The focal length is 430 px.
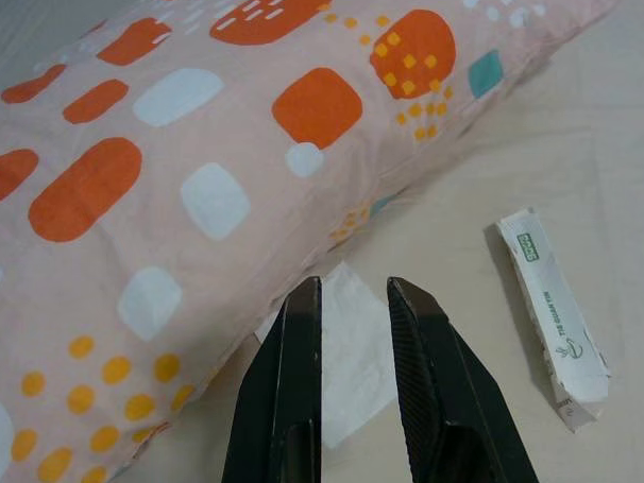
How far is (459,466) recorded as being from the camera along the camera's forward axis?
7.1 cm

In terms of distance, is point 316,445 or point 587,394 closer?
point 316,445

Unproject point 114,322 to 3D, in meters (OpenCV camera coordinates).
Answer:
(-0.118, 0.046, 0.244)

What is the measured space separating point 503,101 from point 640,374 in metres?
0.281

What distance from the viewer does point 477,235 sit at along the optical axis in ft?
1.225

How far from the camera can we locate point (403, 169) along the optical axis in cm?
33.1

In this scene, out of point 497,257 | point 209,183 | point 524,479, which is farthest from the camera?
point 497,257

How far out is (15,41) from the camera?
0.670m

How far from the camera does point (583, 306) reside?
1.128ft

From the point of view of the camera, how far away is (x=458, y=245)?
14.51 inches

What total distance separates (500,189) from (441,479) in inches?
14.26

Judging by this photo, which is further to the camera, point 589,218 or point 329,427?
point 589,218

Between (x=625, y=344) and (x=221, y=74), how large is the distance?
0.359 meters

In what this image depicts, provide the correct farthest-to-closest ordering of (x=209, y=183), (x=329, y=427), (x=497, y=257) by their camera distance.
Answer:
(x=497, y=257)
(x=329, y=427)
(x=209, y=183)

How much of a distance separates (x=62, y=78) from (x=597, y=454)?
0.481 metres

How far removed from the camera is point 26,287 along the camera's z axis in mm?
243

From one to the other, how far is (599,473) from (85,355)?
1.095 ft

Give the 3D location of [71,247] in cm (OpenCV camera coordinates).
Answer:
(-14.7, 0.4, 25.1)

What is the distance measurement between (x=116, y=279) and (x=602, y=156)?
1.452 ft

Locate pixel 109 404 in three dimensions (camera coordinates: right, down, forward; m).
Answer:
(-0.118, 0.091, 0.239)

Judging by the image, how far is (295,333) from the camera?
8.4 cm

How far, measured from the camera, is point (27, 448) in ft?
0.732

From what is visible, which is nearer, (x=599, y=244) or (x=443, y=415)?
(x=443, y=415)
